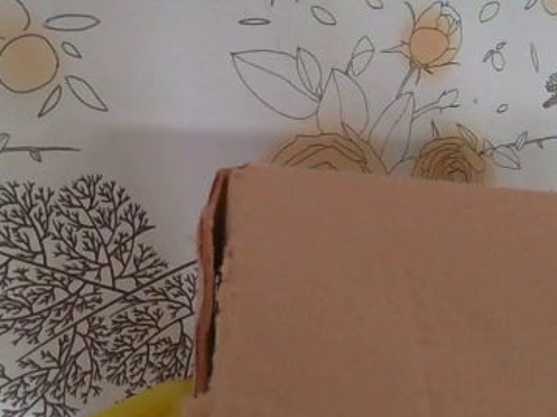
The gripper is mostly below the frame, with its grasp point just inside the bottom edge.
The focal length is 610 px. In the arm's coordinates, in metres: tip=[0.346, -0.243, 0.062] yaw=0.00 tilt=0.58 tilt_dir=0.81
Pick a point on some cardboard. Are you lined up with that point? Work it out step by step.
Cardboard: at (492, 341)
Where the gripper would land: (132, 334)
Offset right in the image ≈ 0.015 m
Offset up in the image ≈ 0.019 m
Image right, in the arm's axes = (cos(yaw), sin(yaw)) = (cos(0.00), sin(0.00)) = (1.000, 0.000)
Image up, in the arm's axes = (-sin(yaw), cos(yaw)) = (0.000, 1.000)
Move = offset right × image right + offset up × image up = 0.015 × (1.000, 0.000) + 0.019 × (0.000, 1.000) = (0.015, 0.019) m
Target = tip + move = (0.346, -0.243) + (0.015, 0.019) = (0.361, -0.224) m
Length of the move = √(0.015² + 0.019²) = 0.024 m
Lined up (within 0.02 m)? 0.024 ≥ 0.02, so no
